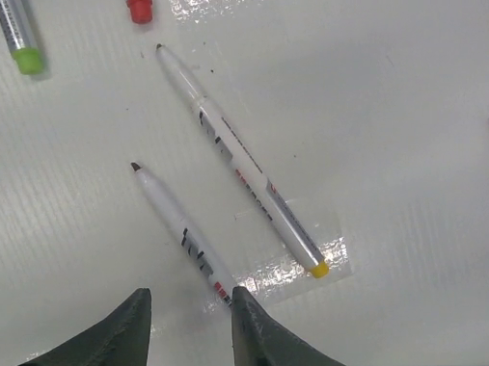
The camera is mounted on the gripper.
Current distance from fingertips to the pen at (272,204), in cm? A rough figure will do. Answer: 6
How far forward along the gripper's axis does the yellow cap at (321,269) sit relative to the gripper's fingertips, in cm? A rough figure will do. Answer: 3
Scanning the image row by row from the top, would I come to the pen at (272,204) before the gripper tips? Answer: yes
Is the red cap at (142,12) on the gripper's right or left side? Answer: left
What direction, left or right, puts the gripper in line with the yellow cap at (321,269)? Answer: right
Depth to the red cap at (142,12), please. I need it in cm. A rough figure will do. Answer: 15
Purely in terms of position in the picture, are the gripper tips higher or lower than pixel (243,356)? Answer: higher
